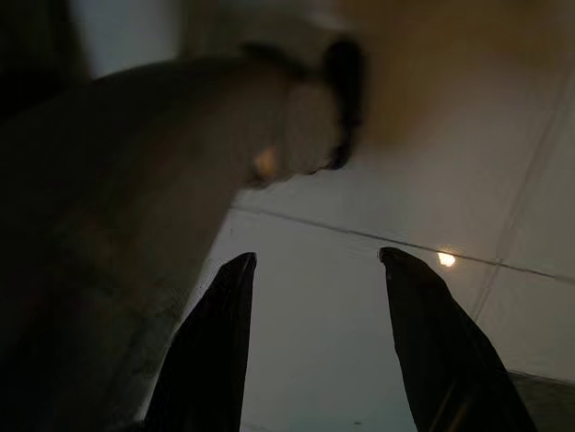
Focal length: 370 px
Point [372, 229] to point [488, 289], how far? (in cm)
The distance separating point [372, 229] and point [488, 289] is roughly 22.2 centimeters.

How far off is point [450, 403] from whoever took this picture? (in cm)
Along the camera's viewing axis, point [450, 403] is 6.9 centimeters out.

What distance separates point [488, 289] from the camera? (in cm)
Point [488, 289] appears at a camera distance of 63.0 centimeters.

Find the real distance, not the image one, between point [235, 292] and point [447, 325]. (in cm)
Taking depth into account, point [235, 292] and point [447, 325] are 4.6 centimeters apart.

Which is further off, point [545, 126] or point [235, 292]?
Comparing point [545, 126] with point [235, 292], the object at greater depth is point [545, 126].

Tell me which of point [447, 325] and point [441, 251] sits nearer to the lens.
Weighing point [447, 325] against point [441, 251] for camera distance, the nearer is point [447, 325].

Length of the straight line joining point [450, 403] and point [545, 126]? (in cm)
Between point [450, 403] and point [545, 126], the distance is 61.3 centimeters.

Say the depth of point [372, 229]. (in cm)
The camera sees point [372, 229] at a depth of 63.3 centimeters.

